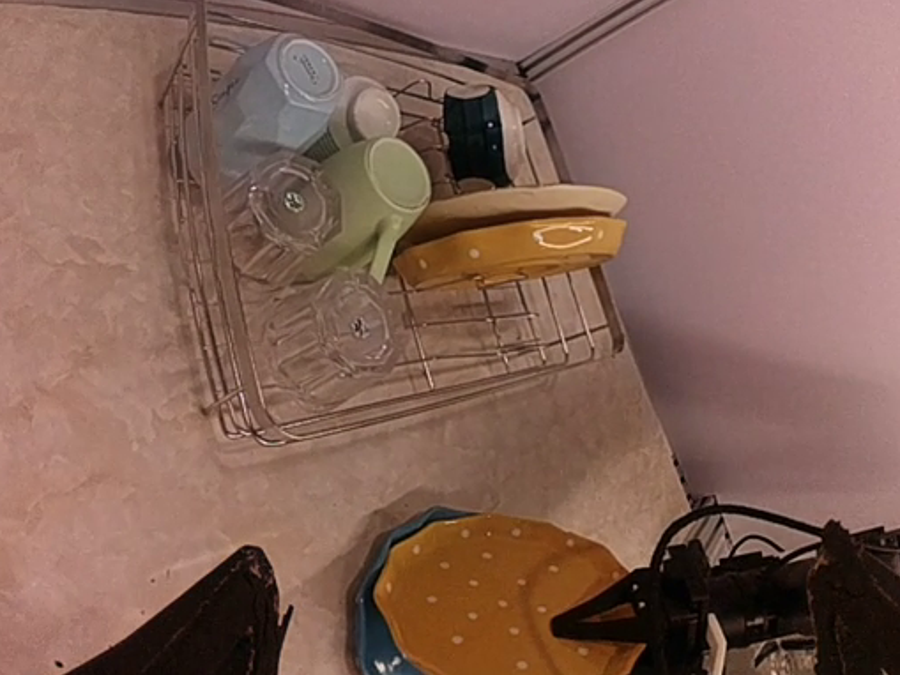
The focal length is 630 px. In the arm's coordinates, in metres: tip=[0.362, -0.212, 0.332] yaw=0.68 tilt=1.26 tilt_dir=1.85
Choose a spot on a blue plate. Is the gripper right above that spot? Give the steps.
Blue plate: at (388, 670)
Going straight down, the gripper lands at: (97, 582)
Gap right in the image ≈ 0.198 m
Gap up in the image ≈ -0.025 m
Image right, in the arm's axes = (cos(yaw), sin(yaw)) = (cos(0.68), sin(0.68)) = (0.778, 0.629)
Image up, in the arm's axes = (-sin(yaw), cos(yaw)) = (-0.629, 0.778)
Move = gap right × image right + gap up × image up = 0.198 × (0.778, 0.629) + (-0.025) × (-0.629, 0.778) = (0.170, 0.105) m
New position = tip + move = (0.362, -0.212) + (0.170, 0.105) = (0.532, -0.107) m
Distance to move = √(0.170² + 0.105²) = 0.200 m
Lined up (within 0.02 m)? 0.200 ≥ 0.02, so no
